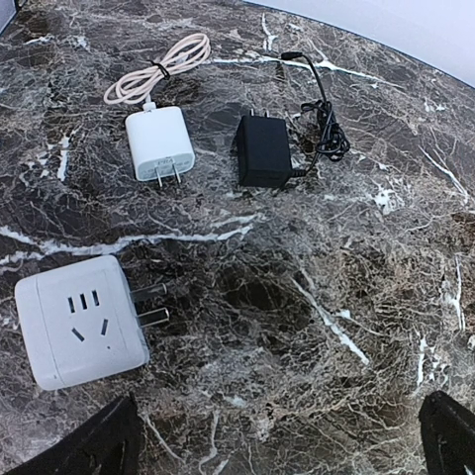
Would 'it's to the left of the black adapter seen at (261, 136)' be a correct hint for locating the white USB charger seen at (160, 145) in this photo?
Yes.

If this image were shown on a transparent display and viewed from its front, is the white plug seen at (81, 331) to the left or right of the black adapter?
Left.

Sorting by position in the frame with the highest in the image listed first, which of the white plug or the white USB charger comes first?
The white USB charger.

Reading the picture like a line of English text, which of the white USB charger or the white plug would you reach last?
The white USB charger.

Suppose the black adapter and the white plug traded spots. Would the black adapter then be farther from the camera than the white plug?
No.

